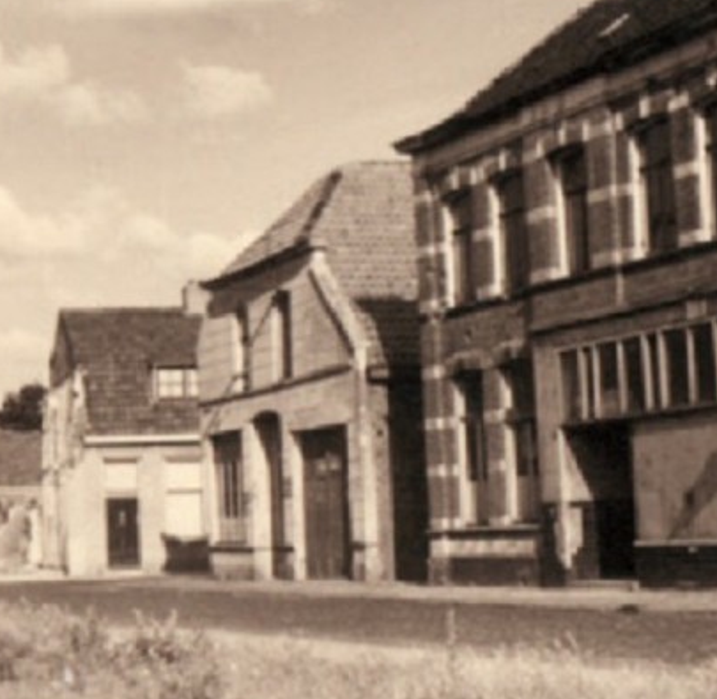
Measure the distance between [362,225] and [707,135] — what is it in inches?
560

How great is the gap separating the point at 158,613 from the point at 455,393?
8.59m

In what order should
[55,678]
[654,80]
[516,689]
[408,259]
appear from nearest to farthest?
[516,689]
[55,678]
[654,80]
[408,259]

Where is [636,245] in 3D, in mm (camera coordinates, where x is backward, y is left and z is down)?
(-27887, -4206, -1580)

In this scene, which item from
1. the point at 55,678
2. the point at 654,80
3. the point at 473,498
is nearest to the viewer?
the point at 55,678

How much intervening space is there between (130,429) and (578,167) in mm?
25188

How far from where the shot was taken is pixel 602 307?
2850cm

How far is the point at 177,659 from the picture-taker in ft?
45.8

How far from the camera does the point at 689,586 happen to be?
2611cm

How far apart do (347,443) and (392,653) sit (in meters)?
21.6

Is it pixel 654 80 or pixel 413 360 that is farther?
pixel 413 360

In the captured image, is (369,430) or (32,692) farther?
(369,430)

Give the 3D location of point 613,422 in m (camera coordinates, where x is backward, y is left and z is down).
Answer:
(-28.36, -3.90, 1.10)

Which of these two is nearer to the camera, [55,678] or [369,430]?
[55,678]

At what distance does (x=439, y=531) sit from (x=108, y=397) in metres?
21.1

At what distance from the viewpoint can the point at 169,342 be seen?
5437 cm

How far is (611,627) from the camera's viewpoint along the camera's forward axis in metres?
18.6

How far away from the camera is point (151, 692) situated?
1147cm

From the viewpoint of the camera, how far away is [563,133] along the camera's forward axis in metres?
29.6

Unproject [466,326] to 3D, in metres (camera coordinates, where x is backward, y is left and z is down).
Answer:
(-32.75, -1.91, -0.41)

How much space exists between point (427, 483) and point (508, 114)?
25.4 feet

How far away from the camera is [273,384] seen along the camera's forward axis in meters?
40.6

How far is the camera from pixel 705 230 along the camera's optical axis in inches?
1029
